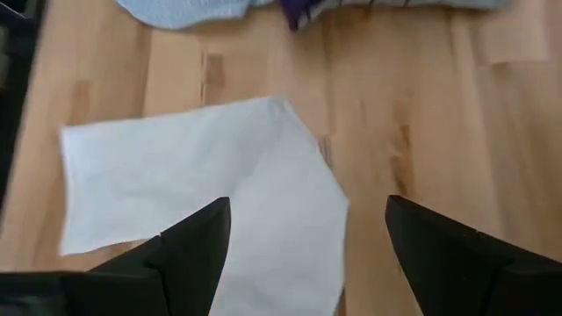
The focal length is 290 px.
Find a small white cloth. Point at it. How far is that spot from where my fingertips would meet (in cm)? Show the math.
Where the fingertips would meet: pixel (314, 205), depth ~ 10.9 cm
Small white cloth: pixel (151, 167), depth ~ 18.7 cm
Ahead = object depth - fingertip depth = 18.7 - 10.9 = 7.8 cm
Right of the fingertips ~ -10.0 cm
Down from the fingertips ~ -1.2 cm
Straight-line distance = sqrt(ahead**2 + right**2 + down**2) = sqrt(7.8**2 + (-10.0)**2 + (-1.2)**2) = 12.7 cm
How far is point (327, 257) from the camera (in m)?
0.155
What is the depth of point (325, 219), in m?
0.160
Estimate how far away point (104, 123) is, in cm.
20.2
